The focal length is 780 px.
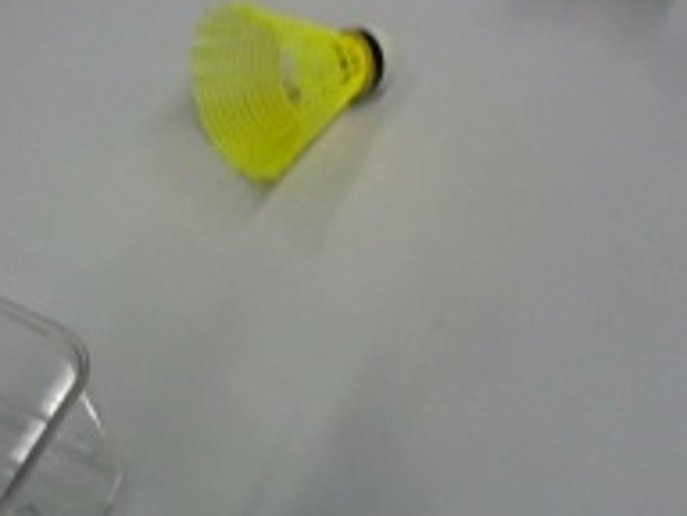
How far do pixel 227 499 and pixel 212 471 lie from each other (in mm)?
10

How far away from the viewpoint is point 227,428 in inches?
9.61

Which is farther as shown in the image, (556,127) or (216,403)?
(556,127)

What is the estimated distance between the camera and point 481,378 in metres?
0.264

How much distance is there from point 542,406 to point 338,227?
9.6 centimetres

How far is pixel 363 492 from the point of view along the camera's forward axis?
0.239 meters

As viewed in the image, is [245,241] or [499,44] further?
[499,44]

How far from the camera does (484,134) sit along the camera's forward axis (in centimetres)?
32.5

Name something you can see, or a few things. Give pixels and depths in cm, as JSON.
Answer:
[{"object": "yellow shuttlecock", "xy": [280, 87], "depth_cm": 29.7}]

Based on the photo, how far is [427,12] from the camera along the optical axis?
1.192ft

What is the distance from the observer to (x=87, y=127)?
30.5cm

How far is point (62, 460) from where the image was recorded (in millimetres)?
232

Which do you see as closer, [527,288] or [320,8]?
[527,288]

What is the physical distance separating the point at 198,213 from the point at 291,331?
0.060 m

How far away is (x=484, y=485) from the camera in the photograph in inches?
9.60

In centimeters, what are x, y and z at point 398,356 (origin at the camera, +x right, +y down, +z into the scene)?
(1.8, 3.4, 26.5)

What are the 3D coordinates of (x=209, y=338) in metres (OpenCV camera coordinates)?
(-0.046, 0.027, 0.260)
